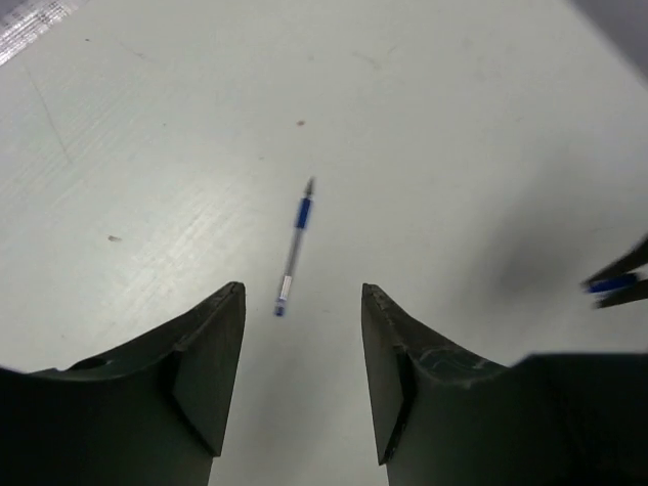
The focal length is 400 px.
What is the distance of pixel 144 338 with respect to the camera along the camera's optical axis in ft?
0.301

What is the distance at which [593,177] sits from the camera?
502 millimetres

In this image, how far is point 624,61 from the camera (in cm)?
55.6

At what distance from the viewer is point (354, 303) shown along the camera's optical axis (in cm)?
39.5

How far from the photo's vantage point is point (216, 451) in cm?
10.7

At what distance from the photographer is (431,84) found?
1.505 feet

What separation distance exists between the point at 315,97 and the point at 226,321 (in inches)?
13.68

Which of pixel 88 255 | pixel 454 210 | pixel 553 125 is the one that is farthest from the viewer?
pixel 553 125

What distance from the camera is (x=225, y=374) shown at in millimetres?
117

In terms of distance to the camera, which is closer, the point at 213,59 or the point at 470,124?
the point at 213,59

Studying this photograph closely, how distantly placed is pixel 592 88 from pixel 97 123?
58.5 centimetres

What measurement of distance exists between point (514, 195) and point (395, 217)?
0.154m

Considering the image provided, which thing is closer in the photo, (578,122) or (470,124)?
(470,124)

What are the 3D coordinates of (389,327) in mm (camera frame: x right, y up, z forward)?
(16, -21, 98)

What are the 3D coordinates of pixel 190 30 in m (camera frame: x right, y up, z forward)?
(-0.131, 0.210, 0.392)

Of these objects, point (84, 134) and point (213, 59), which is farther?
point (213, 59)

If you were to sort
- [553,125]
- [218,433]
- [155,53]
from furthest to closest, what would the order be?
[553,125] > [155,53] > [218,433]

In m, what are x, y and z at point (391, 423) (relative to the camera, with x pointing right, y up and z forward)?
(0.014, -0.037, 0.082)

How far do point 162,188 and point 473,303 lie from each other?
33.4 cm

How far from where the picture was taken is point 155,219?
0.356 metres

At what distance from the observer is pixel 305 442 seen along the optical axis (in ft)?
1.188

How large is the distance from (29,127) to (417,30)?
410 mm

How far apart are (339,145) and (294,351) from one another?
0.690ft
